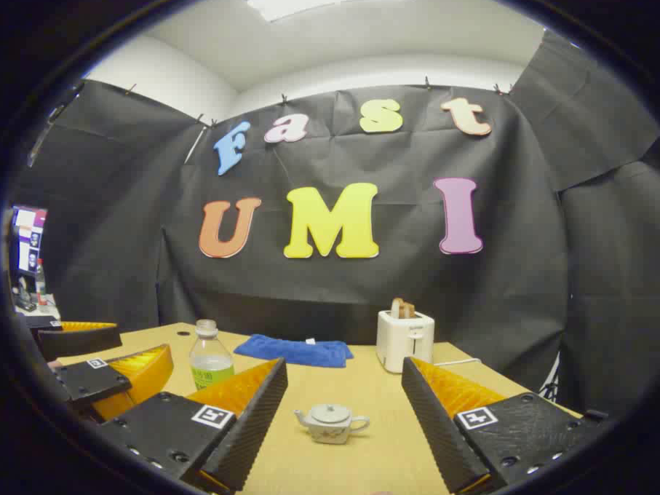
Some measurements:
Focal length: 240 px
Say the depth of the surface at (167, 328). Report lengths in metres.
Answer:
0.815 metres.
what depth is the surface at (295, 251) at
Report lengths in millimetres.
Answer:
913 millimetres.
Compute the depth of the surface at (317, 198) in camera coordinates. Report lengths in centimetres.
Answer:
94.8 centimetres.
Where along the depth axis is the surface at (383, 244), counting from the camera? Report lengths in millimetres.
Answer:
822 millimetres.
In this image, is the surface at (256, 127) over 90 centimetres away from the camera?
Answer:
Yes.
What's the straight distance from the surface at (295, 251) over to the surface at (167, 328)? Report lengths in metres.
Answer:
0.706 metres.
